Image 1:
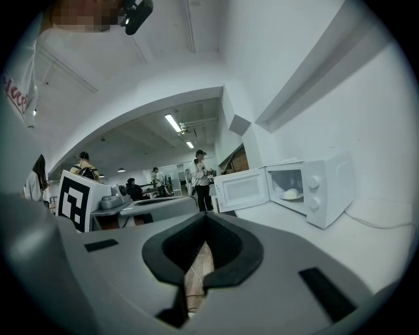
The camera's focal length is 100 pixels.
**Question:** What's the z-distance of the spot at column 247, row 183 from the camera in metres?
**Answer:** 0.63

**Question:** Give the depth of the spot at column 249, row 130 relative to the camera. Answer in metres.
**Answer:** 1.06

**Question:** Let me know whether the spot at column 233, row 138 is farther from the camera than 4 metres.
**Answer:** no

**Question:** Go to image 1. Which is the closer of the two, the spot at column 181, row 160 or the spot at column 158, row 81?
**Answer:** spot at column 158, row 81

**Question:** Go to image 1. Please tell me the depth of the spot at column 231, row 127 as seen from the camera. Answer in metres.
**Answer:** 1.30

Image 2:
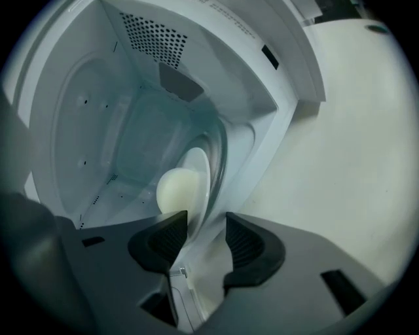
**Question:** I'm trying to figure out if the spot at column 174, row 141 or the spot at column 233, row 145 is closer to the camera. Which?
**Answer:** spot at column 233, row 145

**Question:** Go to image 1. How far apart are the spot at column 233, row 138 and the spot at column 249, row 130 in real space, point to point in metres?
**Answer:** 0.98

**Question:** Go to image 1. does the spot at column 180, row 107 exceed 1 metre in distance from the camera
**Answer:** yes

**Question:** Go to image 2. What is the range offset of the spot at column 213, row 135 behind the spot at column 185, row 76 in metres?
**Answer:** 0.05

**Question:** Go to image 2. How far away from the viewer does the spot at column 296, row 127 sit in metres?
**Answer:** 0.10

